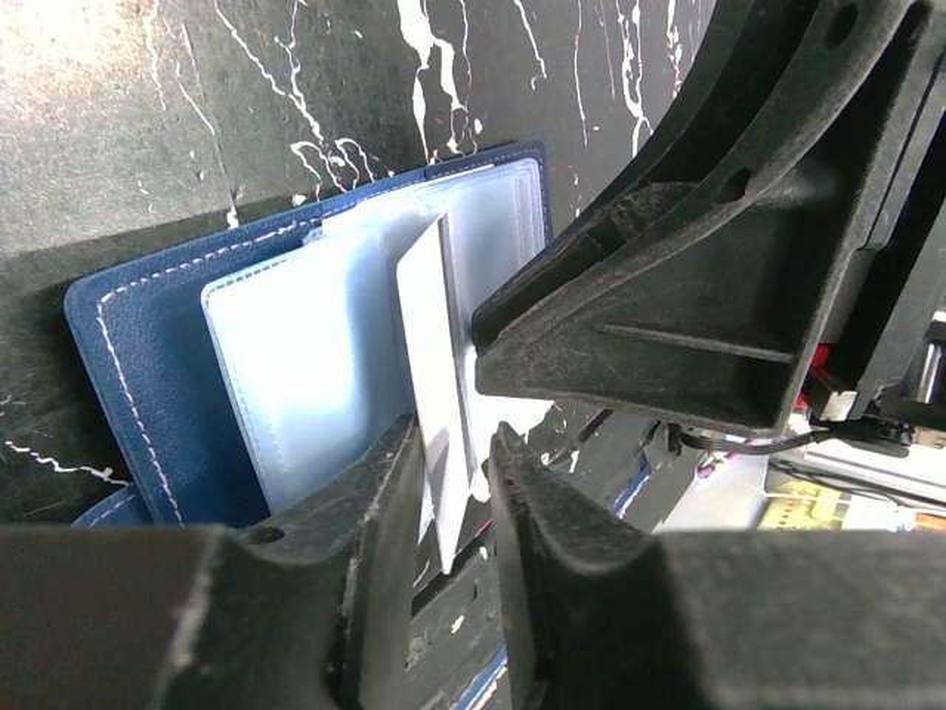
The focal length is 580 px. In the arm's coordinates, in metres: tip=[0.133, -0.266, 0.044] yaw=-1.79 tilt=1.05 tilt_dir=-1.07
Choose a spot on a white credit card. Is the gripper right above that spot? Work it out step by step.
White credit card: at (432, 355)
Spot straight below the gripper: (389, 412)
Offset right in the picture ≈ 0.008 m
Offset up in the picture ≈ 0.016 m
Picture right, in the arm's axes = (cos(yaw), sin(yaw)) = (cos(-1.79), sin(-1.79)) = (-0.217, -0.976)
Picture up, in the arm's axes = (-sin(yaw), cos(yaw)) = (0.976, -0.217)
Move = offset right × picture right + offset up × picture up = 0.008 × (-0.217, -0.976) + 0.016 × (0.976, -0.217) = (0.014, -0.011) m
Target = tip + move = (0.133, -0.266) + (0.014, -0.011) = (0.147, -0.277) m
Distance to move = √(0.014² + (-0.011)²) = 0.018 m
Lined up (within 0.02 m)? 0.018 < 0.02, so yes
